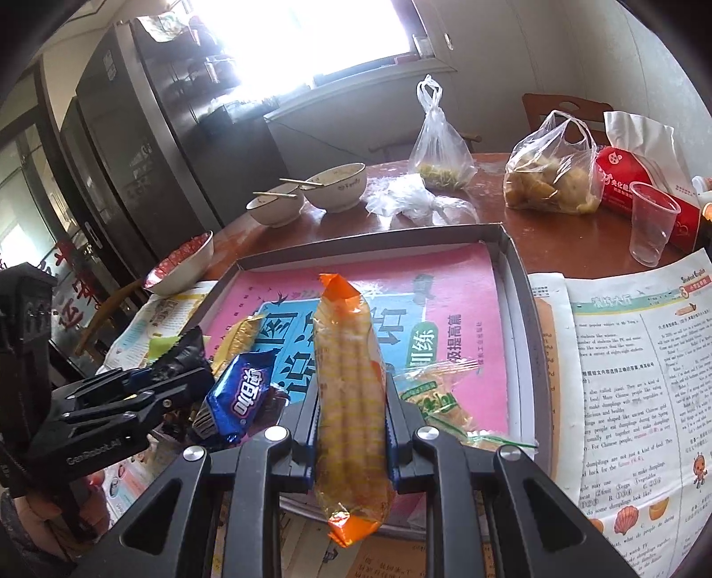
- What distance separates the loose blue packet at 243,391 from the camera (centimeters)? Use a full sentence.
- The loose blue packet at 243,391 has a depth from the camera of 13.6 centimeters.
- please estimate depth for the point at 411,345
Measure in centimeters. Use a full sentence.
- Seen from the camera, the point at 411,345 lies at a depth of 18.4 centimeters.
- Taking 6 centimeters as the threshold, is the orange wafer pack at 352,391 beyond it from the camera? Reply YES or NO.
- YES
- If I drew a straight line from the point at 207,222 to the loose blue packet at 243,391, how long would it be (centimeters)? Use a full sentence.
- The estimated distance from the loose blue packet at 243,391 to the point at 207,222 is 90.2 centimeters.
